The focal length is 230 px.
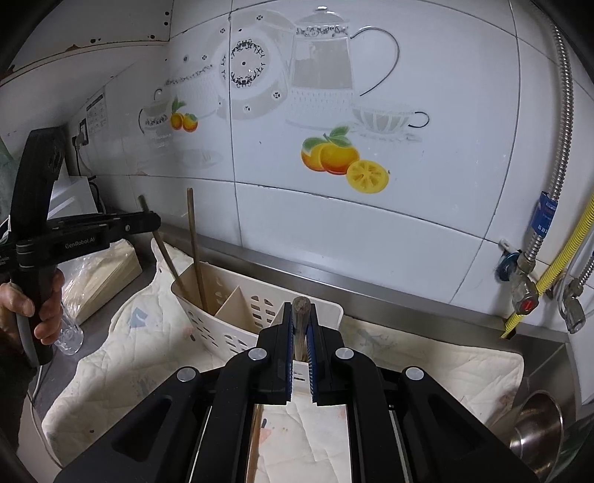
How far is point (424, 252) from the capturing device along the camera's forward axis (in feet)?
0.801

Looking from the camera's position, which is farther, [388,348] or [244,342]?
[388,348]

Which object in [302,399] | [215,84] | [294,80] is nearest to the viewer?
[294,80]

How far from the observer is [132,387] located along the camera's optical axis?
0.800ft

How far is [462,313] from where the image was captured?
0.249 meters

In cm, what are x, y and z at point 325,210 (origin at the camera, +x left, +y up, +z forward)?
(-3.5, 5.0, 27.0)

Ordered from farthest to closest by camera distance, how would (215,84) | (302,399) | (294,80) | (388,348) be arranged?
(388,348)
(302,399)
(215,84)
(294,80)

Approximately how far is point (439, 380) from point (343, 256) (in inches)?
10.03

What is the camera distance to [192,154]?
0.985ft

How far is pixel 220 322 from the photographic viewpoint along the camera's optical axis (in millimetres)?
212

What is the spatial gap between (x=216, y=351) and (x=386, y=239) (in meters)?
0.275

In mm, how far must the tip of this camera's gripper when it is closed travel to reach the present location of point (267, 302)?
147

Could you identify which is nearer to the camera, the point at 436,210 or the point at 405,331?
the point at 436,210

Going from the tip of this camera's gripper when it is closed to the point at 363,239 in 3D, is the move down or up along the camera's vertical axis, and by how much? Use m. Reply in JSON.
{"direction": "up", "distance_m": 0.053}

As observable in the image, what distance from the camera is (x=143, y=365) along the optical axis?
0.281m

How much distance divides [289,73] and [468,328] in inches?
15.38

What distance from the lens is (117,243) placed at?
0.441 metres

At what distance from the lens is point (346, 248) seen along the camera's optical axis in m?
0.288

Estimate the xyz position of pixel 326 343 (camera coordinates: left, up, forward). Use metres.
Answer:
(-0.012, -0.037, 0.088)

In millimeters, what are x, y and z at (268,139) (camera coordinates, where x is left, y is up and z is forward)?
(33, 134, 245)

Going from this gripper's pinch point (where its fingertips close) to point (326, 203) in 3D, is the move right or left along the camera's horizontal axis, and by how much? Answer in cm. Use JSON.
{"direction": "right", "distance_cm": 3.4}

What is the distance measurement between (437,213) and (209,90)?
0.318m

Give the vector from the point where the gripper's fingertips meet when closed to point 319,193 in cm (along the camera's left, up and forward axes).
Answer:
(-2.5, 10.6, 13.2)

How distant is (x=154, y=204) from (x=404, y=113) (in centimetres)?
47.1

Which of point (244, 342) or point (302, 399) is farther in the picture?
point (302, 399)

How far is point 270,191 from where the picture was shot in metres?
0.286

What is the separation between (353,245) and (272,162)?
14.5cm
